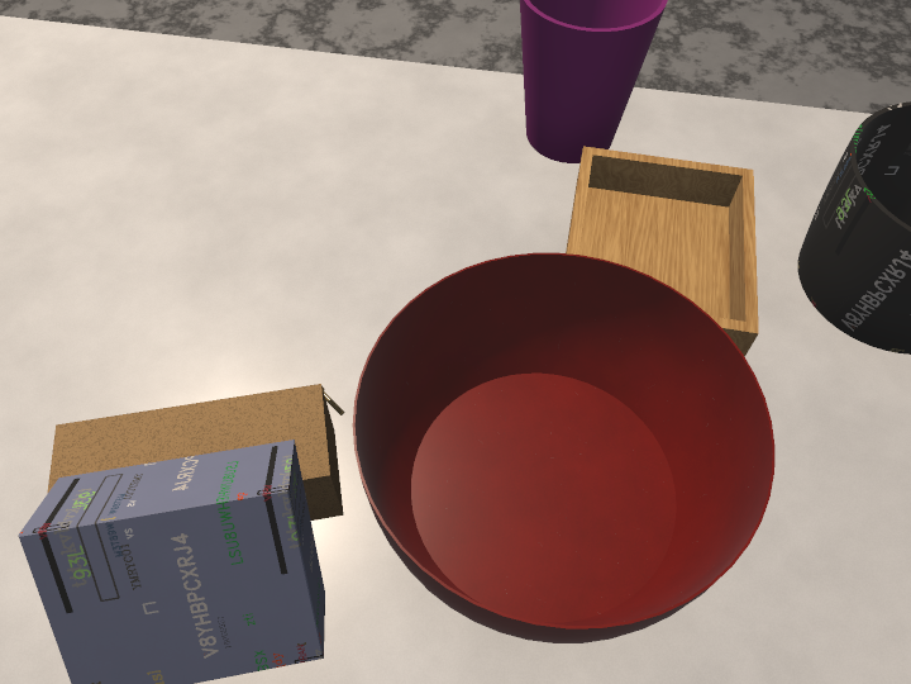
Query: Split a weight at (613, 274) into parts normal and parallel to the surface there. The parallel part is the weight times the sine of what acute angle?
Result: approximately 89 deg
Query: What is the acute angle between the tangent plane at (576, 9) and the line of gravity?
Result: approximately 7 deg
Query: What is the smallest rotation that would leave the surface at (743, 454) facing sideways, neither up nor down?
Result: approximately 8 deg
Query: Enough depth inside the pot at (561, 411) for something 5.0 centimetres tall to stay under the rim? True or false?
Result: true
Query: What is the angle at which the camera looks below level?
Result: approximately 56 deg
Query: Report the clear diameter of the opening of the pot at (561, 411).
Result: approximately 17.2 centimetres
